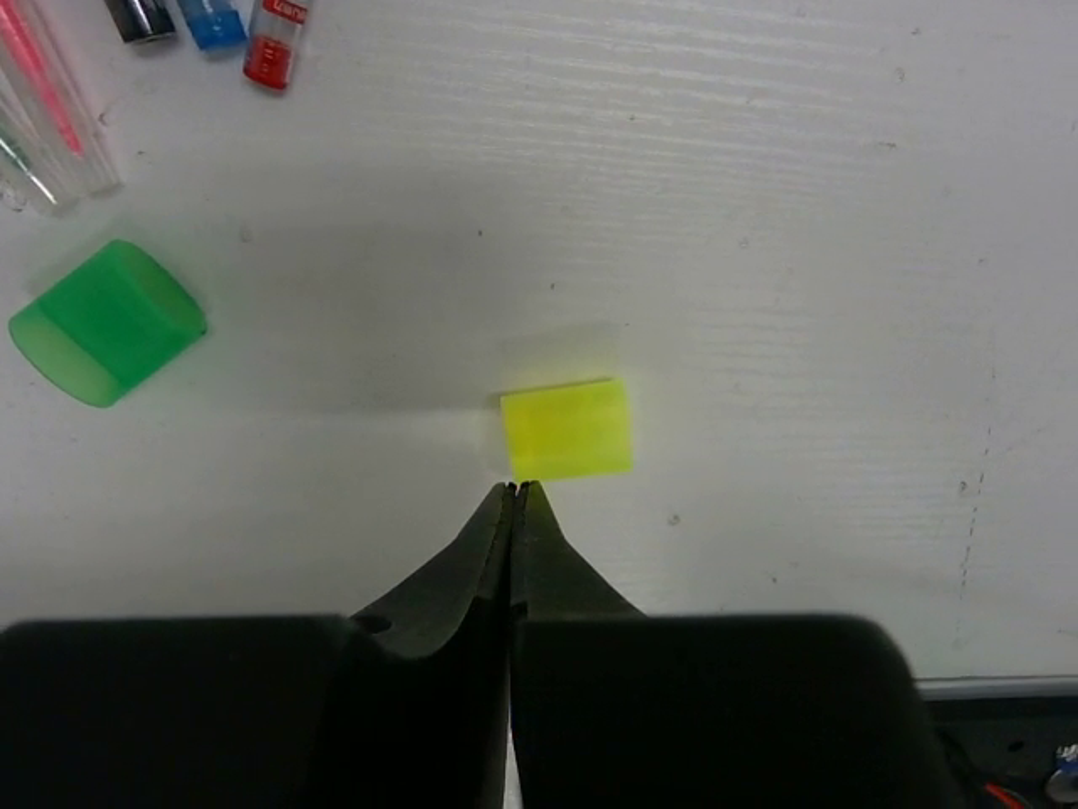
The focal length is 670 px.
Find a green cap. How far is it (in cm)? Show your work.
Position in the image: (118, 319)
Opposite edges: (44, 374), (173, 276)
Size in pixels = √((173 − 44)² + (374 − 276)²) = 162 px
Real size ≈ 3.5 cm
Distance from the camera = focal length × real size / size in pixels = 670 × 3.5 / 162 = 14.5 cm
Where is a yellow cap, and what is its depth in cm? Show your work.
Position in the image: (566, 430)
Opposite edges: (507, 439), (629, 424)
Size in pixels = √((629 − 507)² + (439 − 424)²) = 123 px
Real size ≈ 3.2 cm
Distance from the camera = focal length × real size / size in pixels = 670 × 3.2 / 123 = 17.4 cm
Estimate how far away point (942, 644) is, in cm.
24.3
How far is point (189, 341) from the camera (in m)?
0.15
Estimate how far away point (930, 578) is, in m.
0.23
